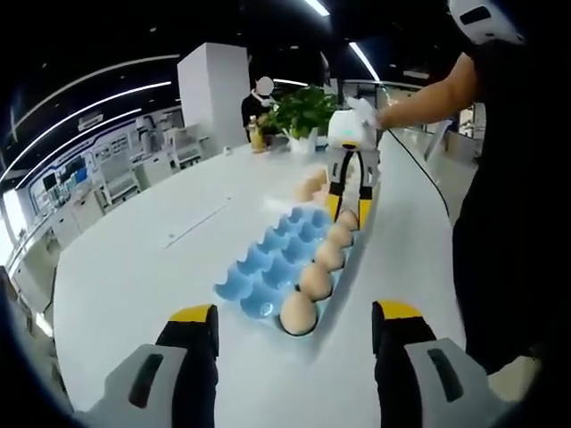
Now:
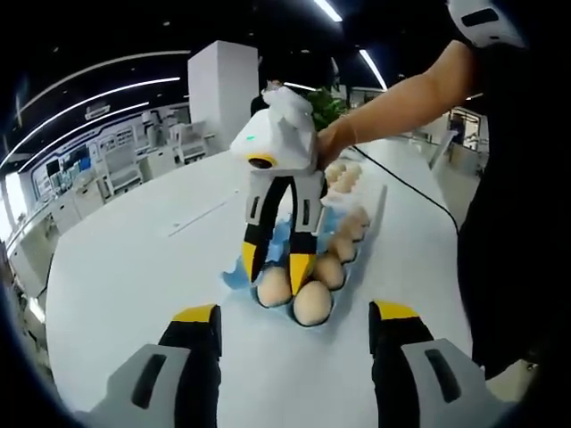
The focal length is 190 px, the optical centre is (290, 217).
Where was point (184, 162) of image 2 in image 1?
[180, 167]
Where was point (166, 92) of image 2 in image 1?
[158, 97]
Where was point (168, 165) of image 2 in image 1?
[164, 171]
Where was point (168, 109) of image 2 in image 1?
[161, 113]
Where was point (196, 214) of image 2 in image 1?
[190, 224]
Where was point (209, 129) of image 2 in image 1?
[203, 132]
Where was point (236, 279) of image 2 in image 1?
[228, 290]
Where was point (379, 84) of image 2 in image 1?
[371, 75]
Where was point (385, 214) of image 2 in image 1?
[378, 213]
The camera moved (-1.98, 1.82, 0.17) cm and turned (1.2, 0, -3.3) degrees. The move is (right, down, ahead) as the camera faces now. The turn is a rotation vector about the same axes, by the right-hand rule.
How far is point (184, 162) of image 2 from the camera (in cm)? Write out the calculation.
In image 1: (180, 167)
Lens distortion: too large to triangulate
Depth by eye ≈ 223.7 cm
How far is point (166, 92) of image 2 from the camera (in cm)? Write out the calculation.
In image 1: (158, 97)
Lens distortion: too large to triangulate
Depth by eye ≈ 340.4 cm
